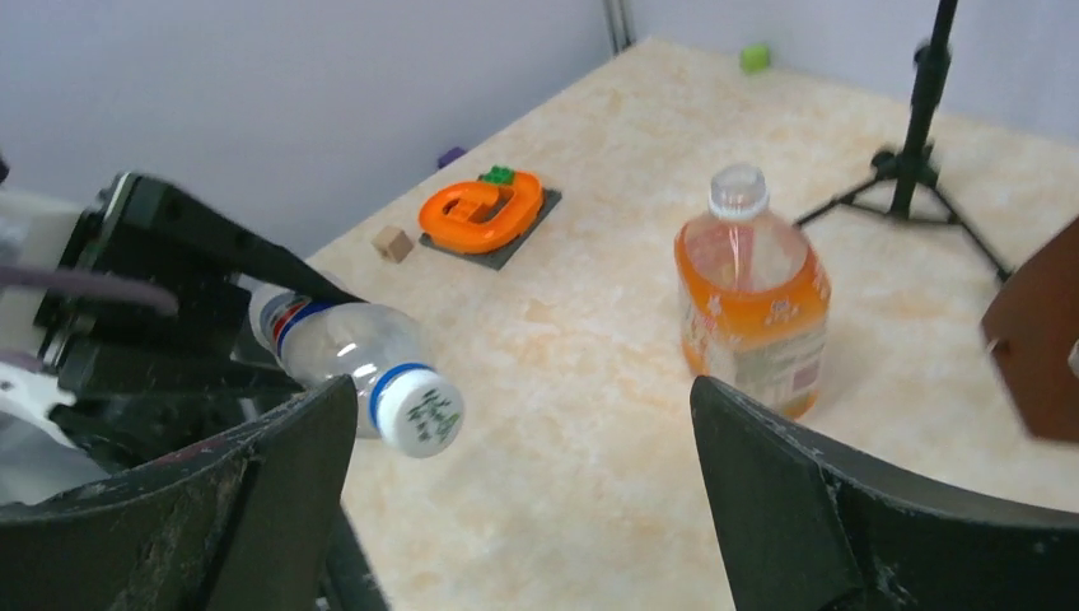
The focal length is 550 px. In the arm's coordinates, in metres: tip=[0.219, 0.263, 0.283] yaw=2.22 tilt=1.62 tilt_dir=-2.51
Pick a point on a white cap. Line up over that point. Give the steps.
White cap: at (421, 404)
Going straight down, the gripper lands: below the picture
Offset right in the picture ≈ -0.046 m
Offset up in the picture ≈ 0.020 m
Picture right, in the arm's axes = (cos(yaw), sin(yaw)) = (cos(2.22), sin(2.22)) = (-0.605, 0.797)
Picture up, in the arm's axes = (-sin(yaw), cos(yaw)) = (-0.797, -0.605)
Move = offset right × picture right + offset up × picture up = -0.046 × (-0.605, 0.797) + 0.020 × (-0.797, -0.605) = (0.012, -0.049) m
New position = tip + move = (0.219, 0.263) + (0.012, -0.049) = (0.231, 0.214) m
Distance to move = √(0.012² + (-0.049)²) = 0.050 m
Lined up already (within 0.02 m)? 0.050 ≥ 0.02, so no
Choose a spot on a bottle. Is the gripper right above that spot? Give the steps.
Bottle: at (755, 292)
Going straight down, the gripper lands: below the picture
Offset right in the picture ≈ 0.091 m
Offset up in the picture ≈ 0.125 m
Picture right, in the arm's axes = (cos(yaw), sin(yaw)) = (cos(2.22), sin(2.22)) = (-0.605, 0.797)
Picture up, in the arm's axes = (-sin(yaw), cos(yaw)) = (-0.797, -0.605)
Move = offset right × picture right + offset up × picture up = 0.091 × (-0.605, 0.797) + 0.125 × (-0.797, -0.605) = (-0.155, -0.003) m
New position = tip + move = (0.219, 0.263) + (-0.155, -0.003) = (0.064, 0.260) m
Distance to move = √((-0.155)² + (-0.003)²) = 0.155 m
Lined up (within 0.02 m)? 0.155 ≥ 0.02, so no
